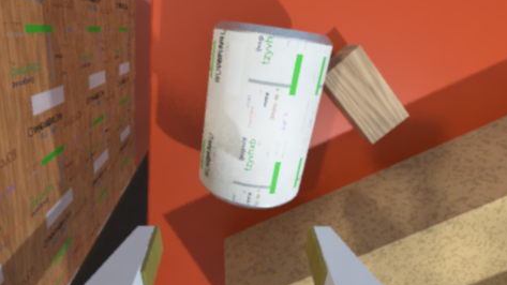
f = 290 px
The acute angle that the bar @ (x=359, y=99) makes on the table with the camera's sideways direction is 49°.
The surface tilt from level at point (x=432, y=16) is 0°.
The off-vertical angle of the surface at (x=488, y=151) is 0°.
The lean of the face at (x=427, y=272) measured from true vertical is 90°.
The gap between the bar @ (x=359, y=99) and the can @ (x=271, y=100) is 9 mm.
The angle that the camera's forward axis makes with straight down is 22°.
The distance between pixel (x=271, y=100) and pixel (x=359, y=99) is 94 mm.
